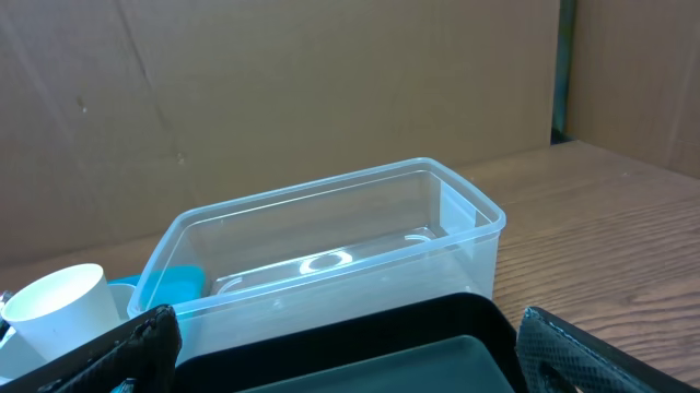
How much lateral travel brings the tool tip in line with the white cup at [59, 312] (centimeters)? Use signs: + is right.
-23.9

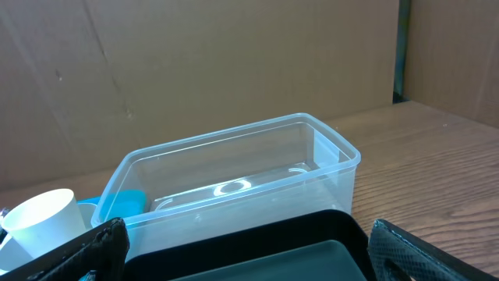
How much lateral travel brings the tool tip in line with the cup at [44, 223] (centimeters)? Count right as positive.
-23.8

